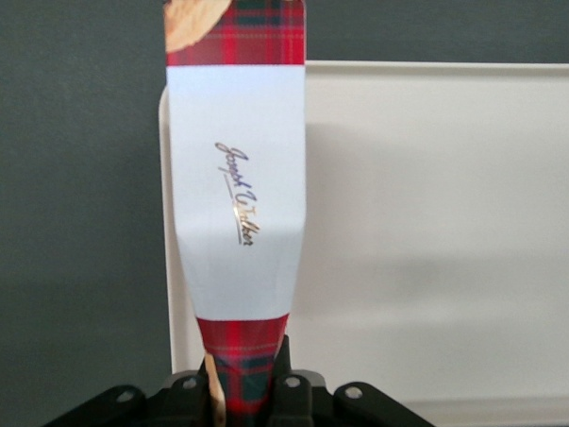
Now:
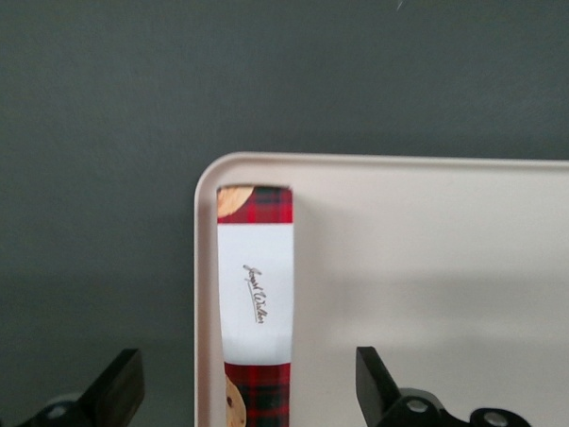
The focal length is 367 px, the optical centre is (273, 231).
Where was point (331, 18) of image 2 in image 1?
out of view
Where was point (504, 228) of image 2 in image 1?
[450, 132]
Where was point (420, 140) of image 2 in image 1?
[370, 48]
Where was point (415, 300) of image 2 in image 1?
[372, 207]
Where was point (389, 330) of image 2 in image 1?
[349, 237]
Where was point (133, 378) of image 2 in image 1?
on the gripper
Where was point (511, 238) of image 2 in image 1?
[457, 142]
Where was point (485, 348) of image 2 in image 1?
[437, 247]
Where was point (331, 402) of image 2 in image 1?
[299, 313]
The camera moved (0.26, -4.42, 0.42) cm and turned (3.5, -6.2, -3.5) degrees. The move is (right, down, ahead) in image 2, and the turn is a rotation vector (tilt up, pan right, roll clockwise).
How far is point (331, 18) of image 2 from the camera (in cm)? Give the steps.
Same point in image 1: out of view, so can't triangulate
Estimated depth ≈ 23.9 cm
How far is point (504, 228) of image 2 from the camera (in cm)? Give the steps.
Same point in image 1: (450, 132)
Lens distortion: small
With the camera's turn undone = (450, 132) rotated by (-3.5, 6.2, 3.5) degrees = (504, 163)
Parallax in y = 163 − 228 = -65 px
Pixels from centre = 163 − 231 = -68 px
Depth = (focal length × move down − pixels from centre × move ahead) / parallax = (367 × (-4.42) − (-68) × 0.42) / (-65) = (-1622.14 − (-28.56)) / (-65) = -1593.58 / (-65) = 24.5 cm
